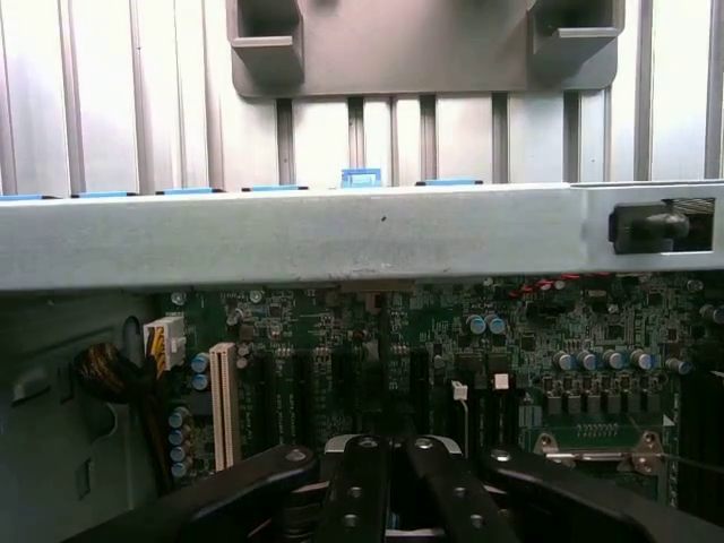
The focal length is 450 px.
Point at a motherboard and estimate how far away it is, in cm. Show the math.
Location: (563, 367)
Edge pixels: (167, 393), (680, 389)
Span in the image = sqrt((680 - 167)^2 + (393 - 389)^2) = 513 px
True span: about 27.4 cm
Depth = focal length * true span / span in the image = 450 * 27.4 / 513 = 24.0 cm
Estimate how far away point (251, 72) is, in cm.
23.3
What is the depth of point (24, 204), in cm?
8.0
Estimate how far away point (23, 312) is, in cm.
15.1
